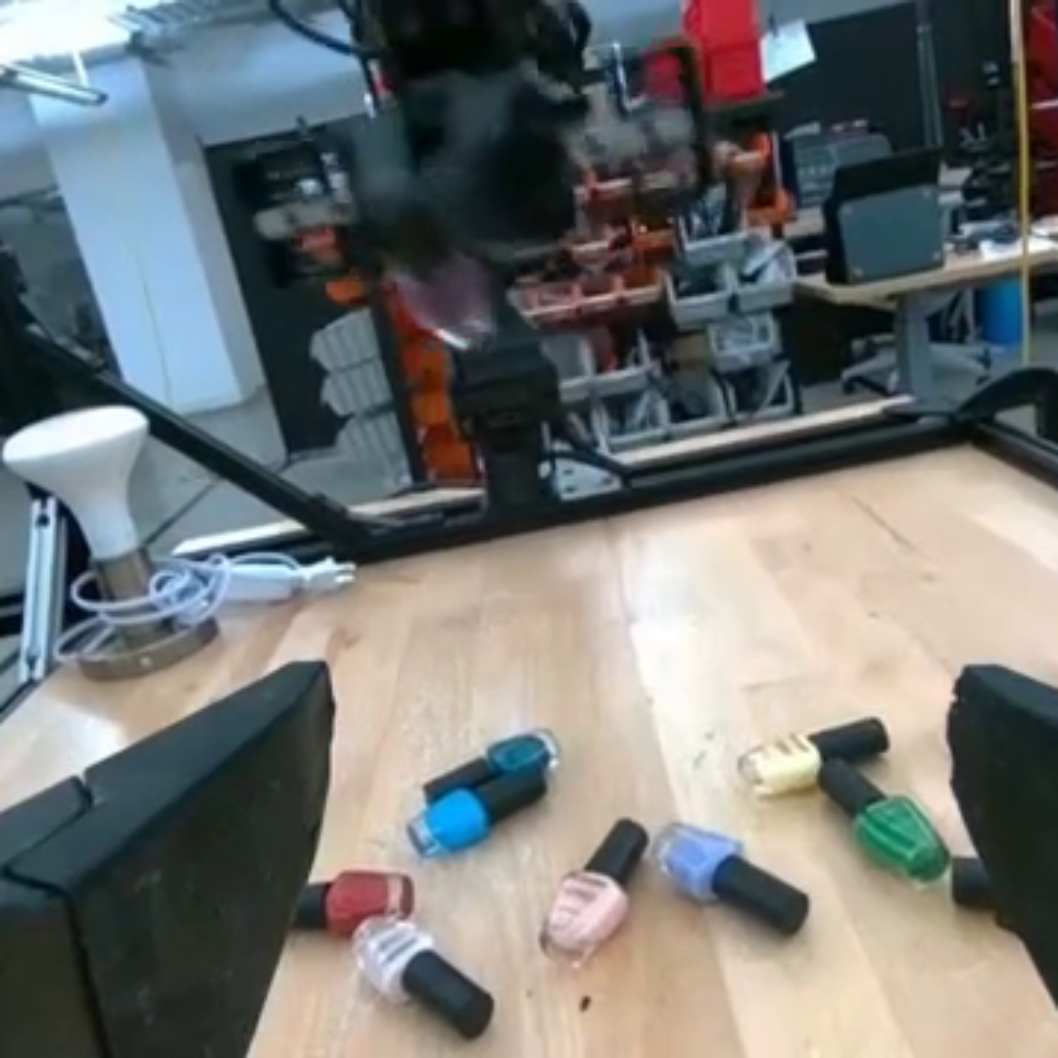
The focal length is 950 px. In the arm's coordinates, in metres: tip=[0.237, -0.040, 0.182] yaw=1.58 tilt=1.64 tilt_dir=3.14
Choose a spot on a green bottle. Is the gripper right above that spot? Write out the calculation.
Green bottle: at (894, 833)
Going straight down, the gripper lands: below the image
Gap right in the image ≈ 0.086 m
Gap up in the image ≈ 0.191 m
Image right, in the arm's axes = (cos(yaw), sin(yaw)) = (cos(1.58), sin(1.58)) = (-0.009, 1.000)
Image up, in the arm's axes = (-sin(yaw), cos(yaw)) = (-1.000, -0.009)
Move = gap right × image right + gap up × image up = 0.086 × (-0.009, 1.000) + 0.191 × (-1.000, -0.009) = (-0.192, 0.084) m
New position = tip + move = (0.237, -0.040) + (-0.192, 0.084) = (0.045, 0.044) m
Distance to move = √((-0.192)² + 0.084²) = 0.210 m
Lined up (within 0.02 m)? 0.210 ≥ 0.02, so no
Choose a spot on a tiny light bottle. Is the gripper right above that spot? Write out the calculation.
Tiny light bottle: at (586, 915)
Going straight down, the gripper lands: below the image
Gap right in the image ≈ -0.026 m
Gap up in the image ≈ 0.179 m
Image right, in the arm's axes = (cos(yaw), sin(yaw)) = (cos(1.58), sin(1.58)) = (-0.009, 1.000)
Image up, in the arm's axes = (-sin(yaw), cos(yaw)) = (-1.000, -0.009)
Move = gap right × image right + gap up × image up = -0.026 × (-0.009, 1.000) + 0.179 × (-1.000, -0.009) = (-0.179, -0.028) m
New position = tip + move = (0.237, -0.040) + (-0.179, -0.028) = (0.058, -0.068) m
Distance to move = √((-0.179)² + (-0.028)²) = 0.181 m
Lined up (within 0.02 m)? 0.181 ≥ 0.02, so no
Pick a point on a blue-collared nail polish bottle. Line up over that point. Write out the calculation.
Blue-collared nail polish bottle: at (451, 827)
Going straight down, the gripper lands: below the image
Gap right in the image ≈ -0.080 m
Gap up in the image ≈ 0.244 m
Image right, in the arm's axes = (cos(yaw), sin(yaw)) = (cos(1.58), sin(1.58)) = (-0.009, 1.000)
Image up, in the arm's axes = (-sin(yaw), cos(yaw)) = (-1.000, -0.009)
Move = gap right × image right + gap up × image up = -0.080 × (-0.009, 1.000) + 0.244 × (-1.000, -0.009) = (-0.243, -0.082) m
New position = tip + move = (0.237, -0.040) + (-0.243, -0.082) = (-0.006, -0.122) m
Distance to move = √((-0.243)² + (-0.082)²) = 0.256 m
Lined up to begin with (within 0.02 m)? 0.256 ≥ 0.02, so no
